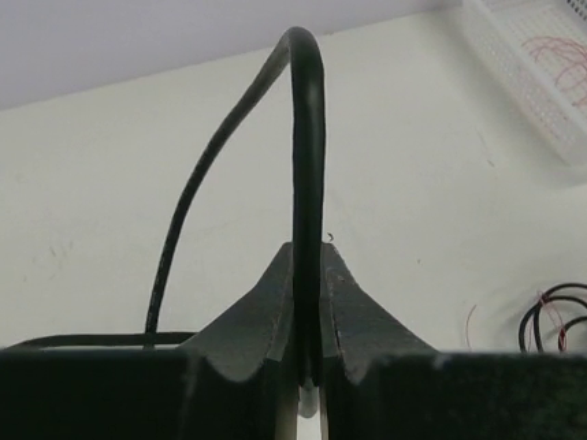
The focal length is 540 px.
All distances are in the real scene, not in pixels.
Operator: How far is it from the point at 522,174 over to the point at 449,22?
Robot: Best guess: 29.7cm.
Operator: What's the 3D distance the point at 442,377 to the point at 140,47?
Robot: About 74.6cm, straight-line.
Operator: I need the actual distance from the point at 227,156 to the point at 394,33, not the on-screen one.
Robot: Best guess: 34.5cm.
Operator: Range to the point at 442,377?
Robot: It's 3.1cm away.
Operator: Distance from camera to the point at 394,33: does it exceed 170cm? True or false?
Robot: false
